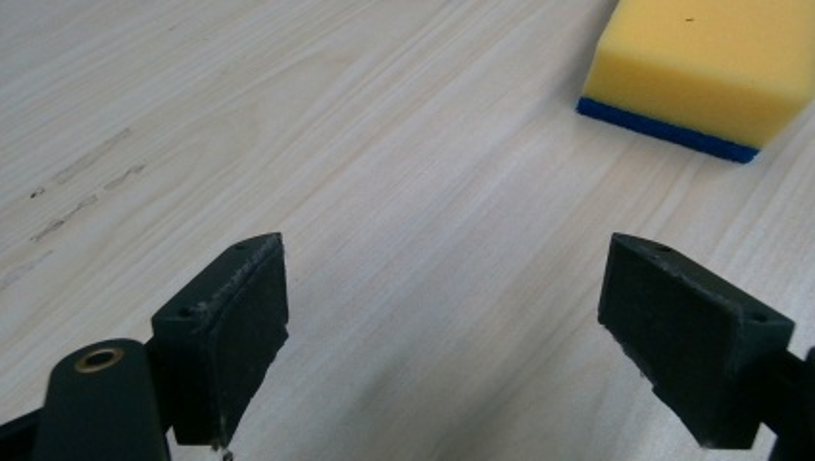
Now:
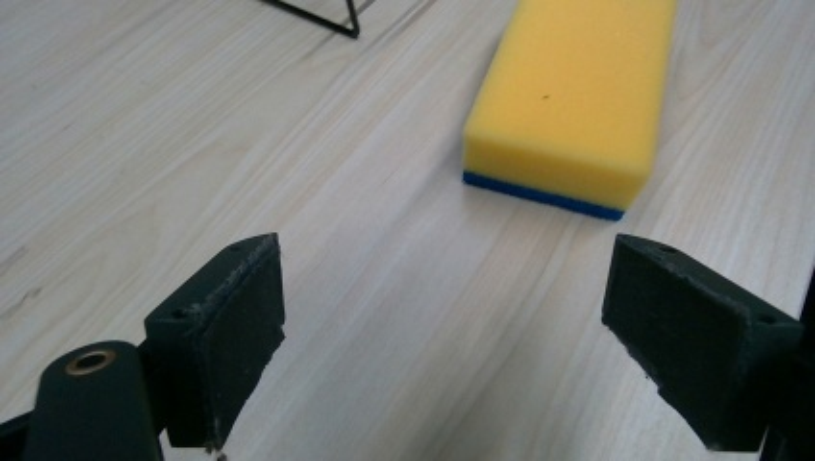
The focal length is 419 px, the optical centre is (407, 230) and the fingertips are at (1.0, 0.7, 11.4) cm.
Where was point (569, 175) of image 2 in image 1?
[707, 102]
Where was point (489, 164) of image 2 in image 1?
[613, 88]
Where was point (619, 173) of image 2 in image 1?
[772, 98]
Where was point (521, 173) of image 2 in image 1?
[649, 100]
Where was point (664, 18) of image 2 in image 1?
out of view
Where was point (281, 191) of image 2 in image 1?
[384, 102]
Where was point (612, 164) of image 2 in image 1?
[765, 86]
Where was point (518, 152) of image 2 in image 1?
[654, 72]
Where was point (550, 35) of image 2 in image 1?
out of view
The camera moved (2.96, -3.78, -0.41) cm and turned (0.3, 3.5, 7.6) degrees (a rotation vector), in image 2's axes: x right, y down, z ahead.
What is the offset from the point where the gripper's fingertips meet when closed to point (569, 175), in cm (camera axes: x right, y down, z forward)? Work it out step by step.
Match in image 1: (707, 102)
Lens distortion: small
With the camera's turn undone = (707, 102) rotated by (-0.3, -3.5, -7.6) degrees = (651, 74)
Parallax in y = 74 - 175 = -101 px
Pixels from centre = 74 - 230 = -156 px
Depth = (focal length · move down - pixels from centre · move ahead) / parallax = (419 · (-3.78) - (-156) · (-0.41)) / (-101) = (-1583.82 - 63.96) / (-101) = -1647.78 / (-101) = 16.3 cm
Right of the camera = (x - centre x) · depth / focal length = (569 - 407) · 16.3 / 419 = 6.3 cm
Down from the camera = (y - centre y) · depth / focal length = (175 - 230) · 16.3 / 419 = -2.1 cm
From the fingertips = (right, down, depth) - fingertips = (6.3, -2.1, 16.3) - (1.0, 0.7, 11.4) = (5.3, -2.8, 4.9) cm
Would closing now pinch that exact spot? no
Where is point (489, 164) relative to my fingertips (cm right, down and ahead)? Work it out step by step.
Match in image 1: (613, 88)
Lens distortion: small
With the camera's turn undone = (613, 88) rotated by (-0.3, -3.5, -7.6) degrees = (562, 70)
Parallax in y = 70 - 164 = -94 px
Pixels from centre = 70 - 230 = -160 px
Depth = (focal length · move down - pixels from centre · move ahead) / parallax = (419 · (-3.78) - (-160) · (-0.41)) / (-94) = (-1583.82 - 65.6) / (-94) = -1649.42 / (-94) = 17.5 cm
Right of the camera = (x - centre x) · depth / focal length = (489 - 407) · 17.5 / 419 = 3.4 cm
Down from the camera = (y - centre y) · depth / focal length = (164 - 230) · 17.5 / 419 = -2.8 cm
From the fingertips = (right, down, depth) - fingertips = (3.4, -2.8, 17.5) - (1.0, 0.7, 11.4) = (2.4, -3.5, 6.1) cm
Would closing now pinch that exact spot? no
